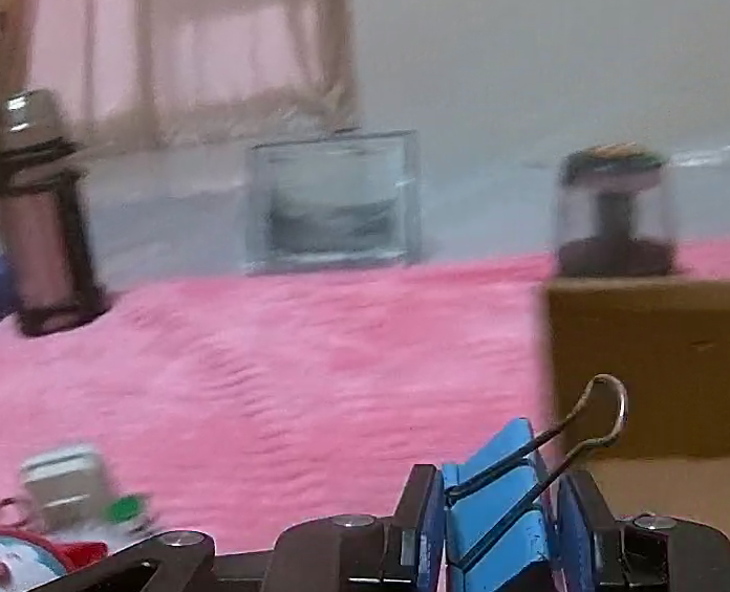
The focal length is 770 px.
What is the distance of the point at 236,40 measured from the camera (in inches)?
89.57

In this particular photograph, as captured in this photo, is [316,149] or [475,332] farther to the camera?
[316,149]

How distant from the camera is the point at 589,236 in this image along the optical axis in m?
0.750

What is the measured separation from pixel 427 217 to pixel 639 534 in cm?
108.4

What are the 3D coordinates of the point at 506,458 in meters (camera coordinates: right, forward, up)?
(0.027, 0.148, -0.031)

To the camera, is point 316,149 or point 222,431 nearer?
point 222,431

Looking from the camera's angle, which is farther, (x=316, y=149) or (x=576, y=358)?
(x=316, y=149)

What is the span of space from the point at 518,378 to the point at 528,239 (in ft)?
1.365

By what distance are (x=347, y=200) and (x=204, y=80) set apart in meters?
1.498

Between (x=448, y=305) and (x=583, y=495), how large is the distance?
0.690m

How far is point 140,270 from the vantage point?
110.3 centimetres

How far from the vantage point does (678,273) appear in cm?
81.4

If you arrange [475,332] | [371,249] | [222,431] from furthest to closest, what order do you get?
1. [371,249]
2. [475,332]
3. [222,431]

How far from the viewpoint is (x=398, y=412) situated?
61.6 centimetres

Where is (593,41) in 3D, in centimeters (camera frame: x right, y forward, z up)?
(42.9, 142.1, 49.6)

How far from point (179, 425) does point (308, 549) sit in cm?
58.4

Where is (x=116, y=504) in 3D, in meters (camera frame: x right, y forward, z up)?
(-0.172, 0.507, -0.140)

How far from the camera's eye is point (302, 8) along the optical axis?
2.201m

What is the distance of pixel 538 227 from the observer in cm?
107.8

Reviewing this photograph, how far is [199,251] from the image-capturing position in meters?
1.157

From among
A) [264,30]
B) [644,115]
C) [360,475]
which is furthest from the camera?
[264,30]

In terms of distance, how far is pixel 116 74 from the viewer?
2.357 meters

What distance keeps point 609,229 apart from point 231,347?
0.384 metres
